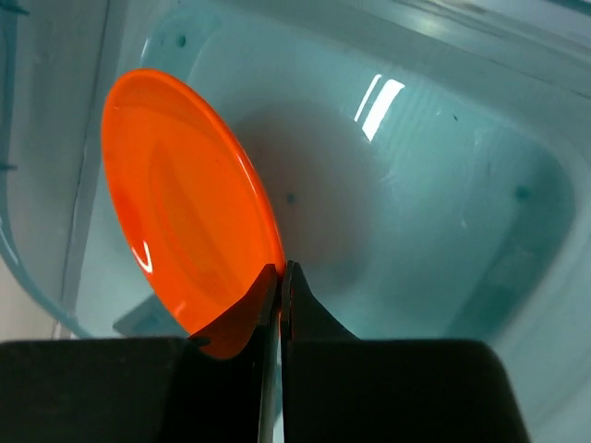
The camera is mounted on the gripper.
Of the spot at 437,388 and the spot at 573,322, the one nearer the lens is the spot at 437,388.
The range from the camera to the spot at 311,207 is 242 millimeters.
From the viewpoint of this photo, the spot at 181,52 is 253 millimeters away.
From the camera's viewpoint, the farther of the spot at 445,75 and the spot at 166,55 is the spot at 166,55.
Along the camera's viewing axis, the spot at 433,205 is 212 millimeters out.
